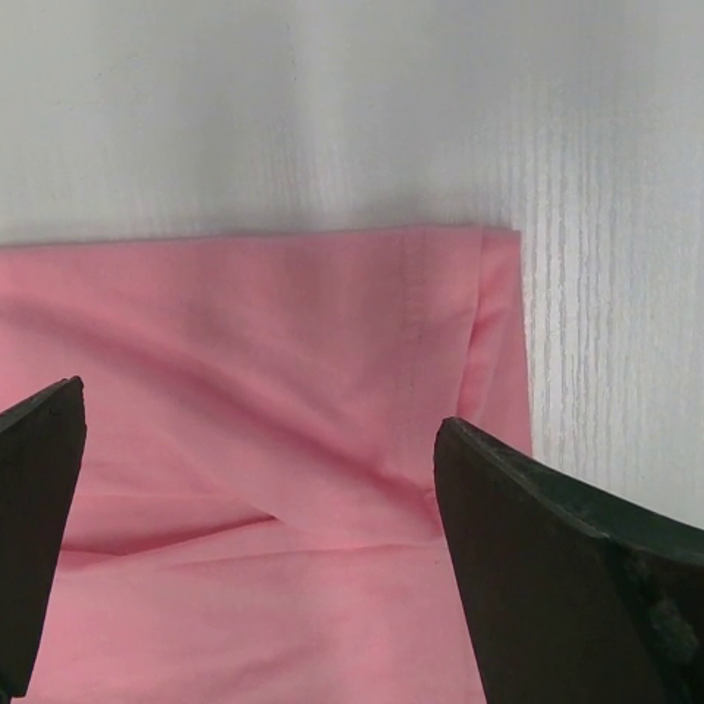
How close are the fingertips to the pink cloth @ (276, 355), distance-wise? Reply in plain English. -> Close to 8.0 centimetres.
